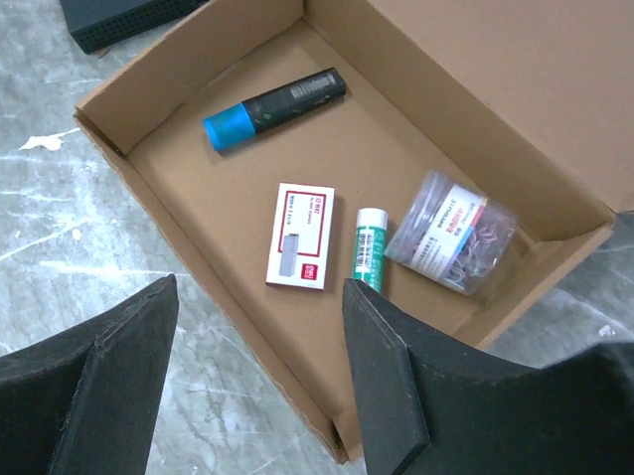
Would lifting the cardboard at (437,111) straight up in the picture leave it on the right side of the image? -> Yes
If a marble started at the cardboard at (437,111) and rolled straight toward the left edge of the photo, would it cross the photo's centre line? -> Yes
